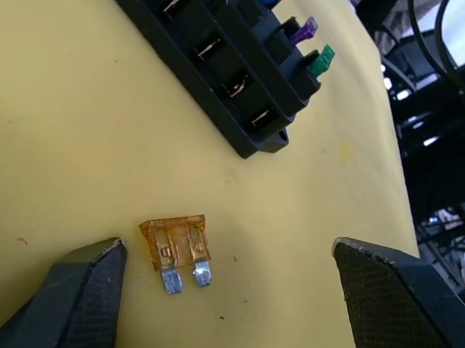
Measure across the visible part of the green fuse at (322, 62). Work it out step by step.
True size ≈ 1.2 cm
Edge pixels: (312, 75), (333, 50)
Apparent size = √((333 - 312)² + (75 - 50)²) = 33 px
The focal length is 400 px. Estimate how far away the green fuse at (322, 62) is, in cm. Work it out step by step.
Depth = focal length × true size / apparent size = 400 × 1.2 / 33 = 14.5 cm
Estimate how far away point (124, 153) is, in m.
0.11
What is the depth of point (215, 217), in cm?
12.5
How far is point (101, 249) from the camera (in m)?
0.08
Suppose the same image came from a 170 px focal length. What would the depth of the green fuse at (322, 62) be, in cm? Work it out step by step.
Depth = focal length × true size / apparent size = 170 × 1.2 / 33 = 6.2 cm
